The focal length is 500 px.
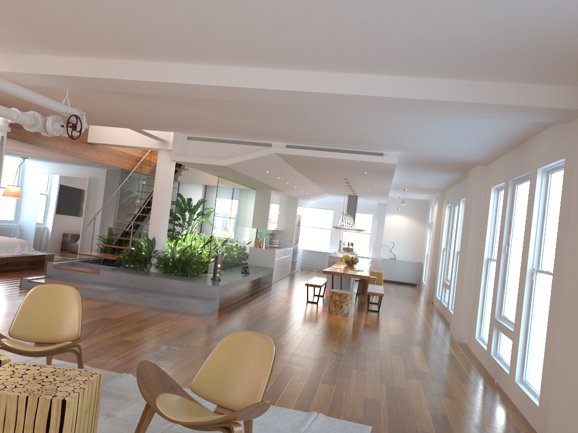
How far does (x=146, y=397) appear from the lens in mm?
2920

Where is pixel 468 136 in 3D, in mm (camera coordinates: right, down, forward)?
(2013, -897, 5623)

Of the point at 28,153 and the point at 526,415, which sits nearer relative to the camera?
the point at 526,415

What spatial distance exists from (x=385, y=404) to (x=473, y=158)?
394 cm

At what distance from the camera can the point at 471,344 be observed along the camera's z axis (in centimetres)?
718

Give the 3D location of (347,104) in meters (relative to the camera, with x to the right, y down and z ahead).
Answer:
(0.52, -1.00, 4.45)

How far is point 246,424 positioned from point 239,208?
7983 millimetres

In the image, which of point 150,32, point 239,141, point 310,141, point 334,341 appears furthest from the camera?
point 239,141

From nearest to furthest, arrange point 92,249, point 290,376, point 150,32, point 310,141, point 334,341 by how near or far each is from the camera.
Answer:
point 150,32 < point 290,376 < point 334,341 < point 310,141 < point 92,249

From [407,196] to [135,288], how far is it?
9248 mm

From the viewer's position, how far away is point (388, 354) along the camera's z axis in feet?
20.7

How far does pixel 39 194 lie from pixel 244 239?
554 centimetres

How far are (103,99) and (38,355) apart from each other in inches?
125

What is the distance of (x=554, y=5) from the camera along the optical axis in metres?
2.61

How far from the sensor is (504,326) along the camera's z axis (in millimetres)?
5574

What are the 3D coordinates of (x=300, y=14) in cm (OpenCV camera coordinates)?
(7, -124, 308)

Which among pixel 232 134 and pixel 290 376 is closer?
pixel 290 376

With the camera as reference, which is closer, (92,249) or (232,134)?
(232,134)

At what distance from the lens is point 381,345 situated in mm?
6779

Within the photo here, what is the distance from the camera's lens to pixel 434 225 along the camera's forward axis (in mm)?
12441

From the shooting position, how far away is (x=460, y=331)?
300 inches

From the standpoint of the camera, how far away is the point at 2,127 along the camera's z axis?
4975 mm

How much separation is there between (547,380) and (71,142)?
314 inches
